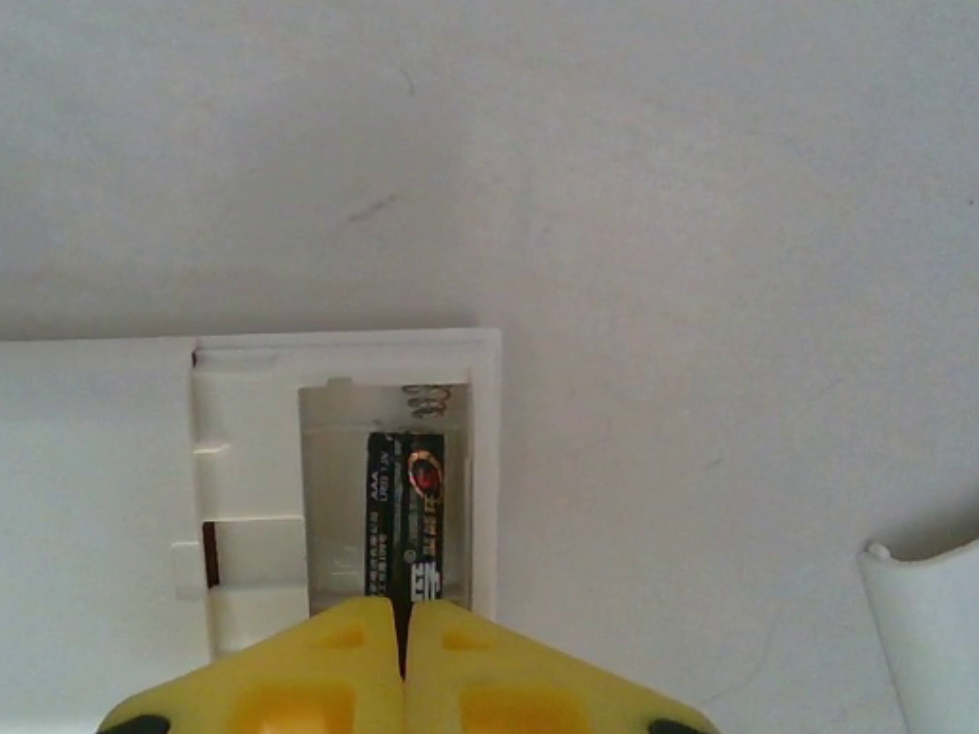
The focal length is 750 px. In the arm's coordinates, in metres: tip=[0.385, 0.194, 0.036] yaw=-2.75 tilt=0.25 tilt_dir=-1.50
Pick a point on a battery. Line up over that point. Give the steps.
Battery: pixel (410, 518)
Going straight down, the gripper lands at: (396, 565)
Offset right in the image ≈ 0.001 m
Offset up in the image ≈ 0.013 m
Image right, in the arm's axes = (cos(yaw), sin(yaw)) = (cos(-2.75), sin(-2.75)) = (-0.924, -0.382)
Image up, in the arm's axes = (-sin(yaw), cos(yaw)) = (0.382, -0.924)
Move = offset right · image right + offset up · image up = 0.001 · (-0.924, -0.382) + 0.013 · (0.382, -0.924) = (0.004, -0.012) m
Target = tip + move = (0.385, 0.194) + (0.004, -0.012) = (0.389, 0.182) m
Length of the move = √(0.004² + (-0.012)²) = 0.013 m
Already lined up (within 0.02 m)? 0.013 < 0.02, so yes
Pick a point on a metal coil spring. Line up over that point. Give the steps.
Metal coil spring: pixel (425, 403)
Going straight down, the gripper lands at: (396, 565)
Offset right in the image ≈ 0.004 m
Offset up in the image ≈ 0.028 m
Image right, in the arm's axes = (cos(yaw), sin(yaw)) = (cos(-2.75), sin(-2.75)) = (-0.924, -0.382)
Image up, in the arm's axes = (-sin(yaw), cos(yaw)) = (0.382, -0.924)
Move = offset right · image right + offset up · image up = 0.004 · (-0.924, -0.382) + 0.028 · (0.382, -0.924) = (0.007, -0.027) m
Target = tip + move = (0.385, 0.194) + (0.007, -0.027) = (0.392, 0.167) m
Length of the move = √(0.007² + (-0.027)²) = 0.028 m
Already lined up (within 0.02 m)? 0.028 ≥ 0.02, so no
